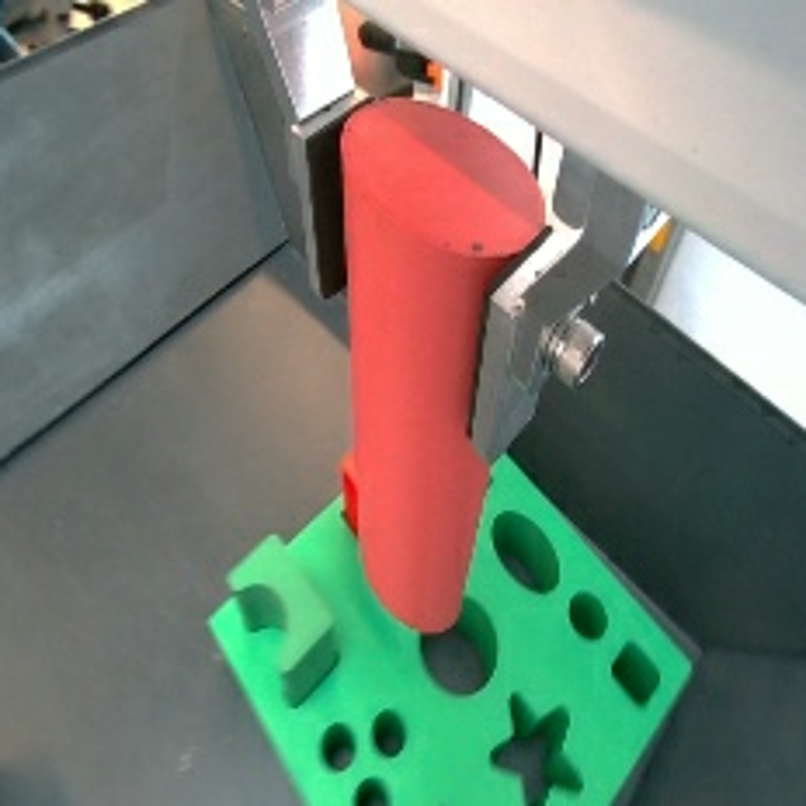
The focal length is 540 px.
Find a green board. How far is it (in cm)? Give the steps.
Pixel: (394, 738)
Edge pixels: (294, 778), (628, 592)
Span in the image = √((628 − 294)² + (778 − 592)²) = 382 px
True span ≈ 24.1 cm
Depth = focal length × true span ÷ span in the image = 540 × 24.1 ÷ 382 = 34.1 cm
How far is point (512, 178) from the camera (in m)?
0.131
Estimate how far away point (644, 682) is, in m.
0.367
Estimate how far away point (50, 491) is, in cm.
45.4
